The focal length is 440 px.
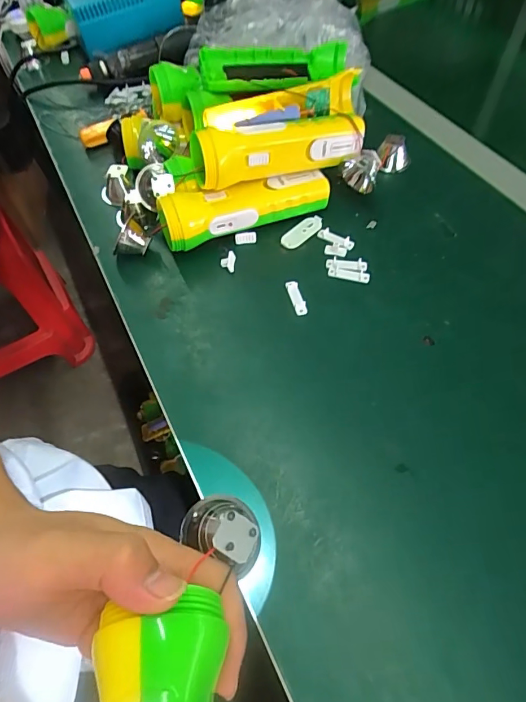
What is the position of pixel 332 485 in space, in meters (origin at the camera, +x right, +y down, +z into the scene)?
(0.047, 0.092, 0.301)

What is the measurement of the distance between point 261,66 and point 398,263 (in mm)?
249

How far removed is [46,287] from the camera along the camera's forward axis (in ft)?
3.867

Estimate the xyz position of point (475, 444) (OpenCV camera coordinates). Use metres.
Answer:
(0.148, 0.065, 0.305)

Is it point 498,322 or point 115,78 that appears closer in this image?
point 498,322

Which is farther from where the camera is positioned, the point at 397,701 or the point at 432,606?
the point at 432,606

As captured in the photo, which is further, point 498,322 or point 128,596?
point 498,322

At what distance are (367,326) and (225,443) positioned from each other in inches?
6.11

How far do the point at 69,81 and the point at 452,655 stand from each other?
2.470 ft

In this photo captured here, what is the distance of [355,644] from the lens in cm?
24.8

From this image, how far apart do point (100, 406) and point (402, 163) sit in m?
1.017

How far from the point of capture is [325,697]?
237mm

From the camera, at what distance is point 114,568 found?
0.157 metres

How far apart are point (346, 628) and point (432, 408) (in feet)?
0.516

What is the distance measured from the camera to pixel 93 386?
124.4cm

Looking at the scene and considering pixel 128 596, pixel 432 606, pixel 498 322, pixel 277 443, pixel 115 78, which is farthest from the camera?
pixel 115 78

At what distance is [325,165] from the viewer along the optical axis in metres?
0.432

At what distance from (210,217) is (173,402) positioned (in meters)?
0.173

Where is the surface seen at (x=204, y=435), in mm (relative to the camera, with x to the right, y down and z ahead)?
(-43, 62, 322)

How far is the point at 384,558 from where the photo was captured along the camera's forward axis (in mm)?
272

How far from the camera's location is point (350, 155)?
430mm

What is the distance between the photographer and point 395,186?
47.4 cm

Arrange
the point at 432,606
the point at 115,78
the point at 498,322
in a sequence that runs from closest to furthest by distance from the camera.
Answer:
the point at 432,606 < the point at 498,322 < the point at 115,78
